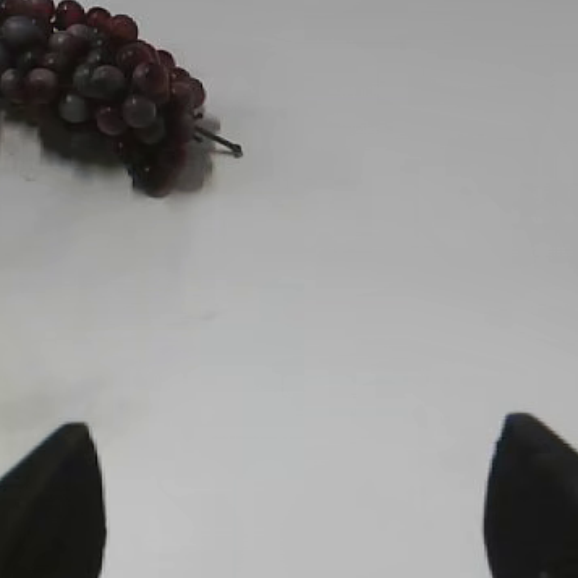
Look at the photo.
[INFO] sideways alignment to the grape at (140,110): left by 8 centimeters
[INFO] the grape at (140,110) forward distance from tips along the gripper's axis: 33 centimeters
